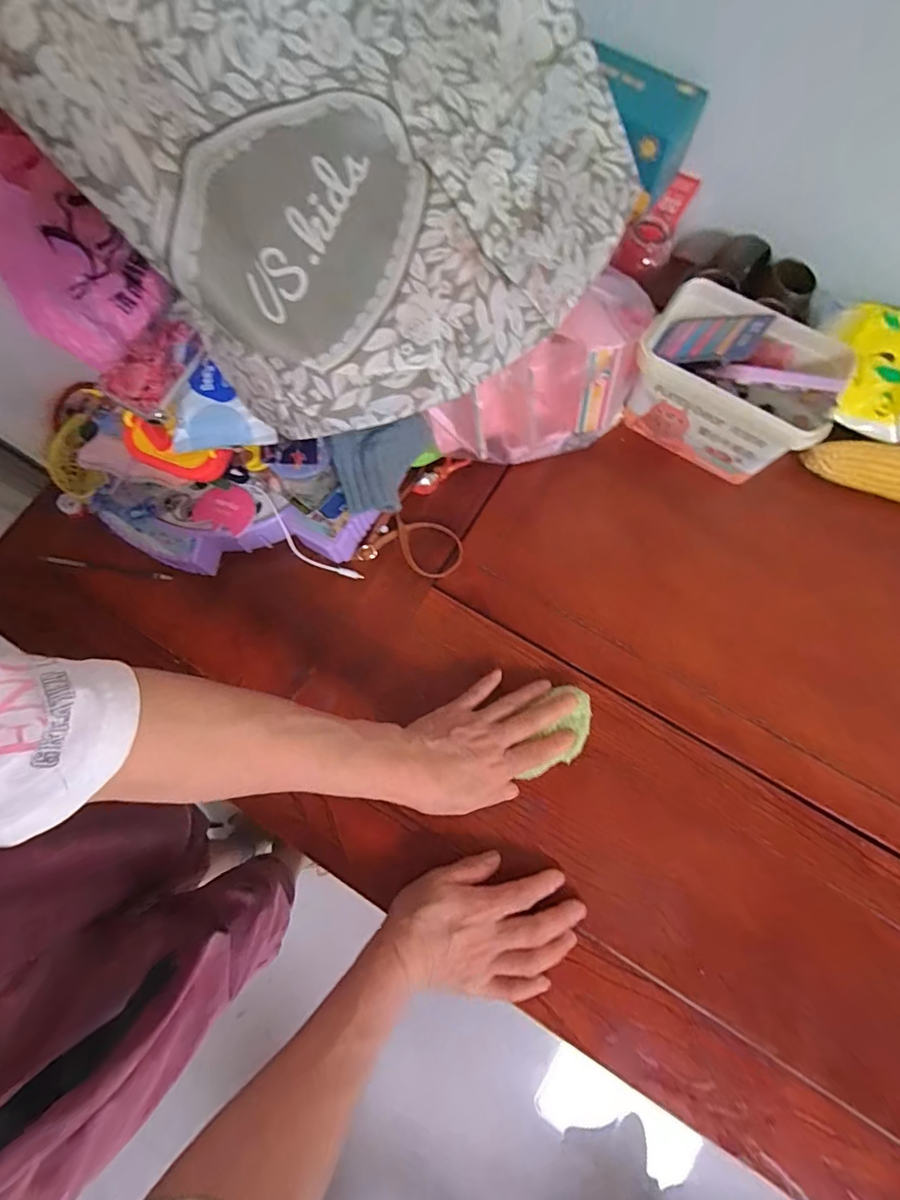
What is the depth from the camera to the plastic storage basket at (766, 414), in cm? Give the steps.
Edges: (641, 340), (831, 429)
True span across the line of sight ≈ 20.2 cm
Span in the image = √((831 - 641)² + (429 - 340)²) = 210 px
Focal length ≈ 490 px
Distance from the camera = focal length · true span / span in the image = 490 · 20.2 / 210 = 47.1 cm
